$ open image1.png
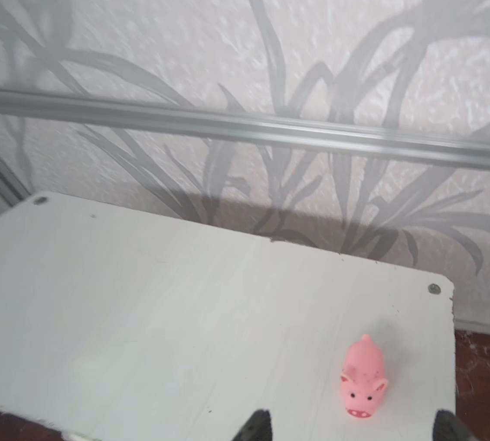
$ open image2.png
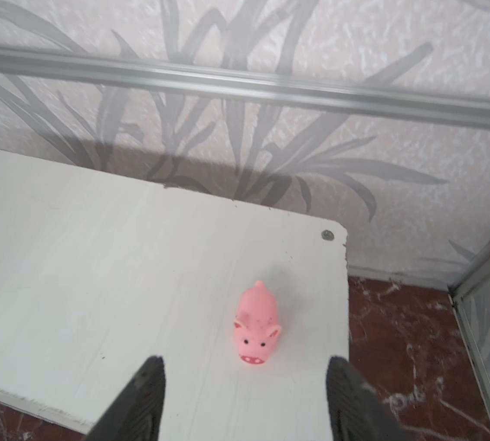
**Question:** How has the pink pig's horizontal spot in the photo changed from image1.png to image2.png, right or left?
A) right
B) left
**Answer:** B

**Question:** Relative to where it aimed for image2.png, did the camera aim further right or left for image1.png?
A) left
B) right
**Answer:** A

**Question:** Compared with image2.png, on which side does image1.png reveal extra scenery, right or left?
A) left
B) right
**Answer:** A

